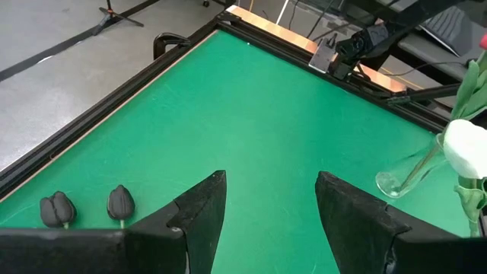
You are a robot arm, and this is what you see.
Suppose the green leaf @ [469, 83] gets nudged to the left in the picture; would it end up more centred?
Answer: yes
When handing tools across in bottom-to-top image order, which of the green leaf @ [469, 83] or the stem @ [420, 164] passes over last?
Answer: the green leaf
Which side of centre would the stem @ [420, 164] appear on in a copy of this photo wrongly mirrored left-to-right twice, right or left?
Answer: right
